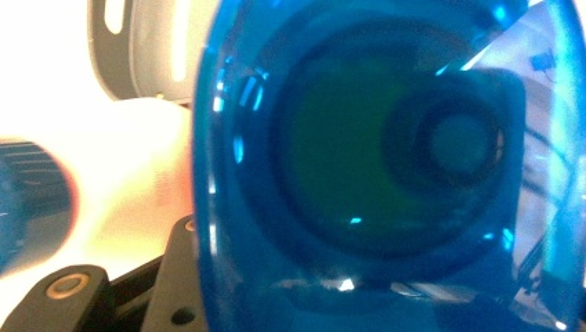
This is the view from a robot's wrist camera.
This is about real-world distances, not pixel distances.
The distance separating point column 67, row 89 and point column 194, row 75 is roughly 3.4 in.
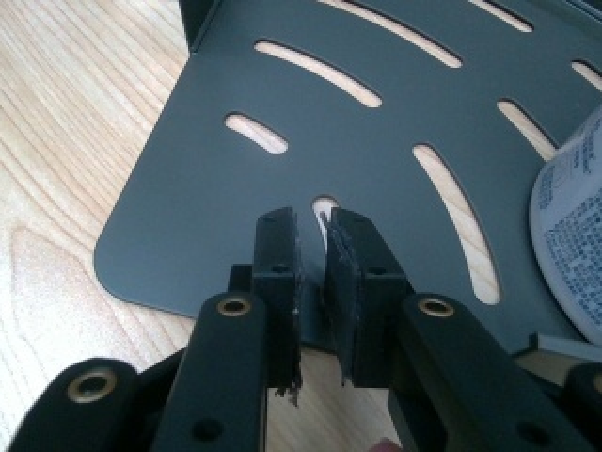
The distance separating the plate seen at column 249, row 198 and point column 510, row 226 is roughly 3.2 in.
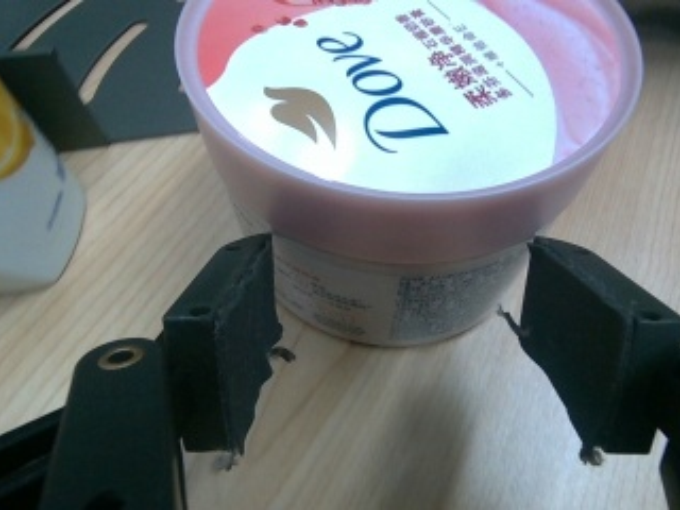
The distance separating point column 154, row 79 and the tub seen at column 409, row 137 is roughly 6.2 in.
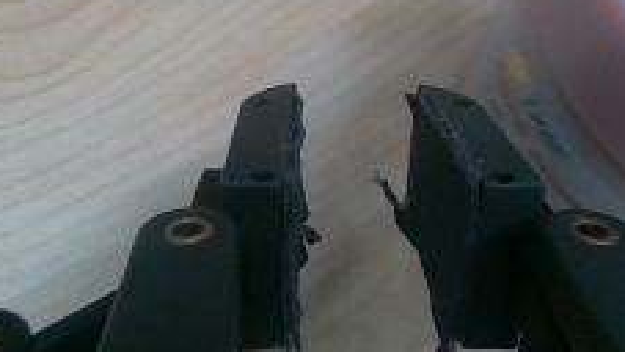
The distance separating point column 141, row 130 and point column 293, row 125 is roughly 2.2 in.
